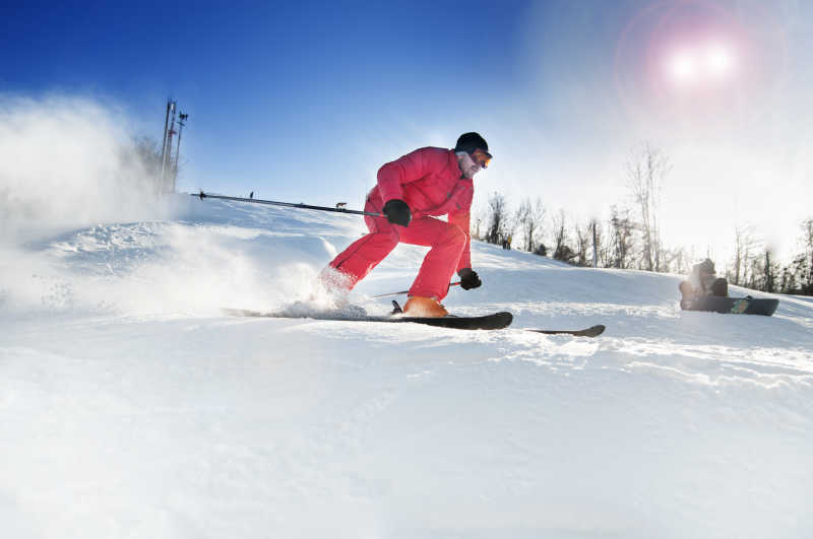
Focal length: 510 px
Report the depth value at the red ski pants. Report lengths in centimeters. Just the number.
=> 336
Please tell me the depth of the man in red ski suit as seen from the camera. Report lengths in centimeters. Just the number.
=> 335
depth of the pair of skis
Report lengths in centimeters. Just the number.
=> 287
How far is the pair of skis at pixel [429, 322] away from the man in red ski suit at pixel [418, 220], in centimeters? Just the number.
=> 79
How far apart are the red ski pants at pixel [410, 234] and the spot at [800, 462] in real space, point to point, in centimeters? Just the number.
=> 242
